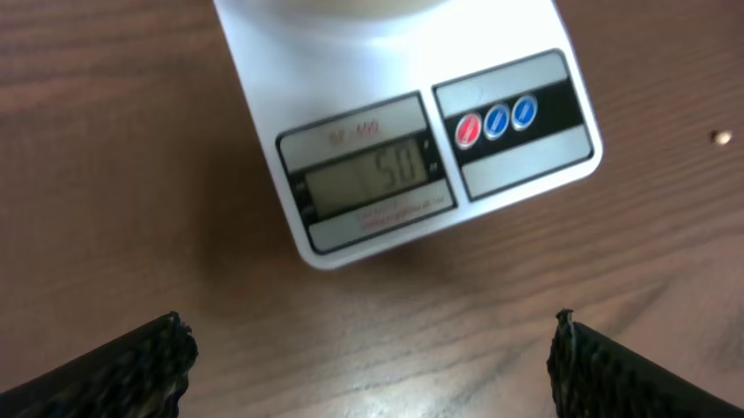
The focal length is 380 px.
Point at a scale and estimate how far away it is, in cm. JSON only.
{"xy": [424, 121], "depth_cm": 16.6}
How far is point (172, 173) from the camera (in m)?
0.17
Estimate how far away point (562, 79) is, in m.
0.17
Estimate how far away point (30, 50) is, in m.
0.18
